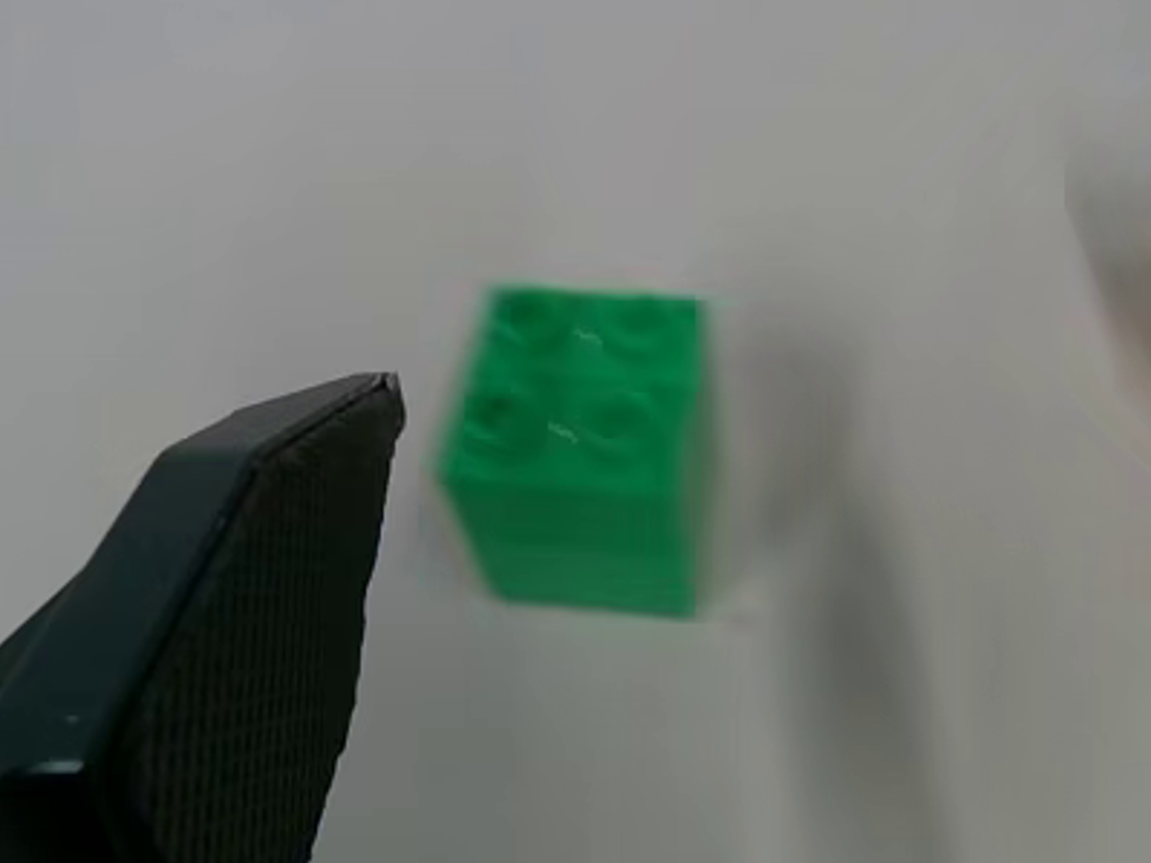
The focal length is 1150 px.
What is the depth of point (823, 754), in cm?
14.9
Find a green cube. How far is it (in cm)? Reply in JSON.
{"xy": [578, 445], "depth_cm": 14.4}
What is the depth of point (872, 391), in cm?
18.4
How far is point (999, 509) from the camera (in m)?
0.169
